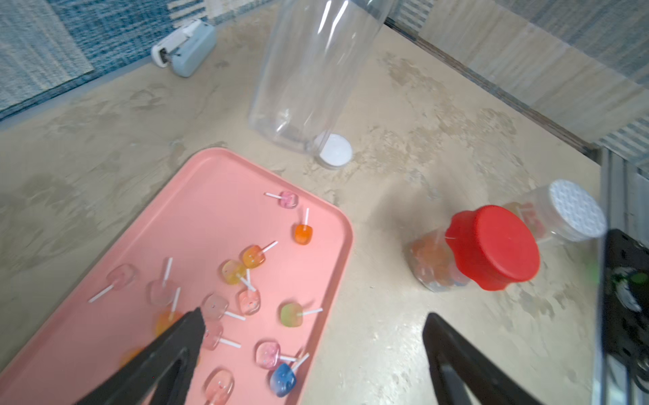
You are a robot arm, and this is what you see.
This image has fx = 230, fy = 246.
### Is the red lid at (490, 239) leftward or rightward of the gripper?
right

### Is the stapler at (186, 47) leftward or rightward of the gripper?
left

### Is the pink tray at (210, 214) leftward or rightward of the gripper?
left

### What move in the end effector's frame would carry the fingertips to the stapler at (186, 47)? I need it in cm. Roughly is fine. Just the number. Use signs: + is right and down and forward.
(-19, -12, 33)

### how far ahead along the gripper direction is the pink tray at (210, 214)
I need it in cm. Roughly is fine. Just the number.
16

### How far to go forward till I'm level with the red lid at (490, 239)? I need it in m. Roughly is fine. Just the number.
0.09

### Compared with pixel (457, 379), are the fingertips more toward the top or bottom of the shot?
Top.

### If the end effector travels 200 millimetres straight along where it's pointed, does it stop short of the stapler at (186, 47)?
Yes.

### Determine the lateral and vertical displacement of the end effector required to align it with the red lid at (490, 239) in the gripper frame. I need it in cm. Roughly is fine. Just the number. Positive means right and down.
(15, 3)

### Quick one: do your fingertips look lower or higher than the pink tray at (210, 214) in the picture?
Lower.

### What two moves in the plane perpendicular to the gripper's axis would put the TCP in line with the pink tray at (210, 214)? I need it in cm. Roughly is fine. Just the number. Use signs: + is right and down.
(-12, 5)

